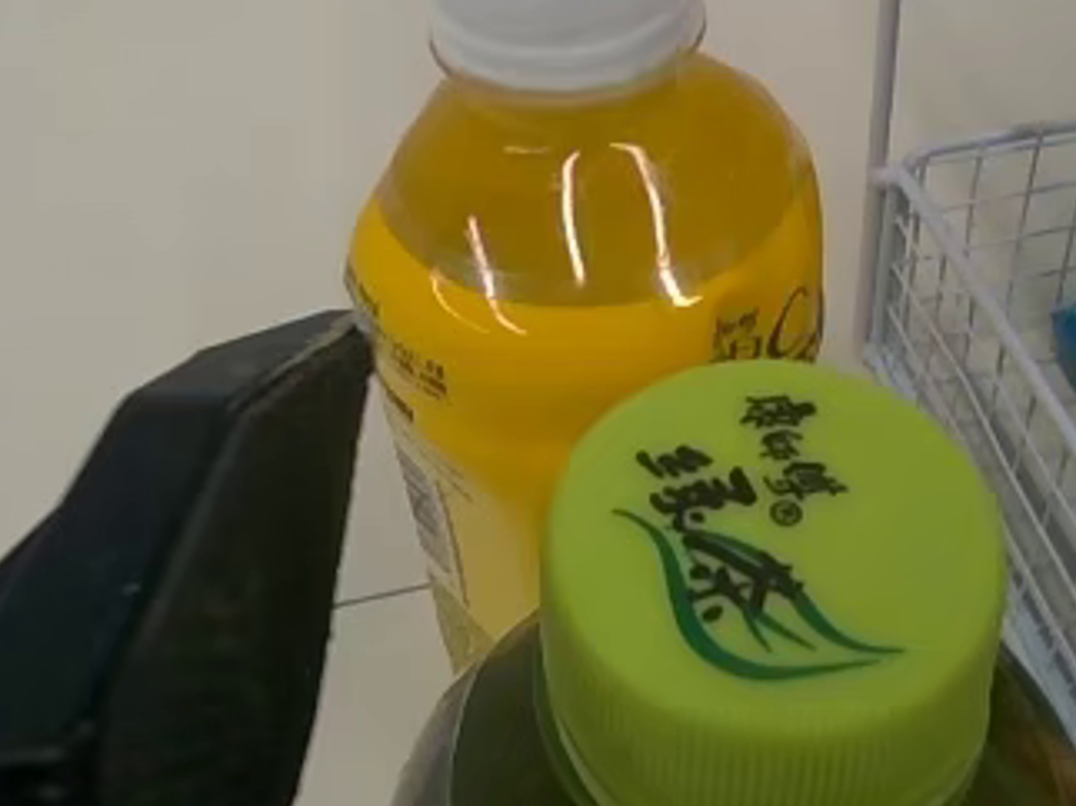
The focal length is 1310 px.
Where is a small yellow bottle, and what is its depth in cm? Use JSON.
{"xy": [591, 224], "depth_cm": 14.6}
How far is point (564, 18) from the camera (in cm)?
13.4
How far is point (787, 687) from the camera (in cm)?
6.9
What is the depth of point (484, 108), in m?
0.145
